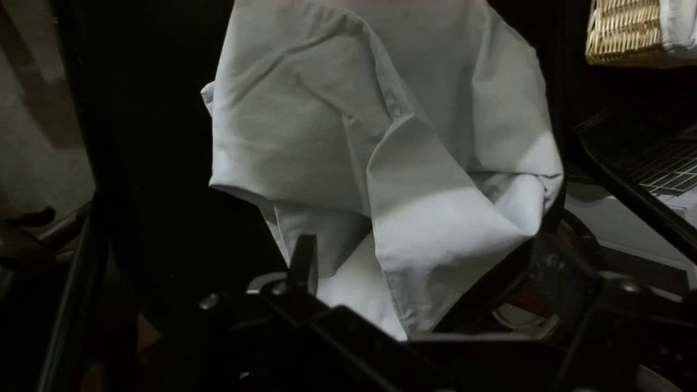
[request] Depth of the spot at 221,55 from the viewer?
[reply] The camera is separated from the spot at 221,55 by 27.1 cm.
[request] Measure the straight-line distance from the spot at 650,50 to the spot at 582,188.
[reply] distance from the spot at 650,50 to the spot at 582,188 is roughly 43.6 cm
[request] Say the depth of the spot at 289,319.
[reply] The camera is separated from the spot at 289,319 by 10.0 cm.
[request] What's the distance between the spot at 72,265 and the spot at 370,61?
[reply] The distance from the spot at 72,265 to the spot at 370,61 is 22.0 cm.
